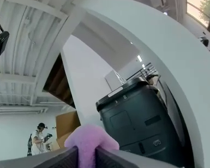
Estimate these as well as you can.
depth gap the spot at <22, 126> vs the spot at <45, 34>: 50 centimeters
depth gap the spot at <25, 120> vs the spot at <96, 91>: 72 centimeters
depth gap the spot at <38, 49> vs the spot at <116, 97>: 77 centimeters
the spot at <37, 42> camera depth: 134 centimeters
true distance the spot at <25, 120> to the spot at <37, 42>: 289 centimeters
